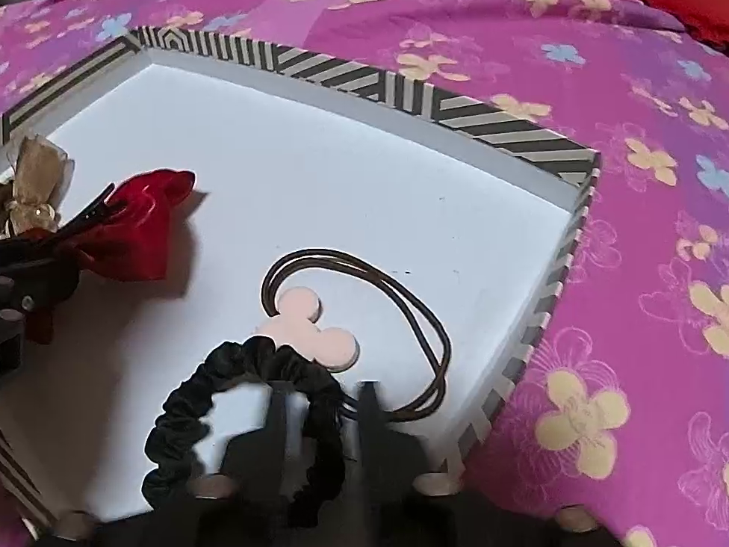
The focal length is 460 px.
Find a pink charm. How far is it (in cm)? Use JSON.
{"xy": [299, 308], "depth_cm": 16.6}
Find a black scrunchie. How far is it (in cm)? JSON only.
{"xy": [178, 429], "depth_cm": 14.2}
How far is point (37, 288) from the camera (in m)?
0.149
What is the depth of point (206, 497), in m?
0.075
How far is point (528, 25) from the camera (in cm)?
31.0
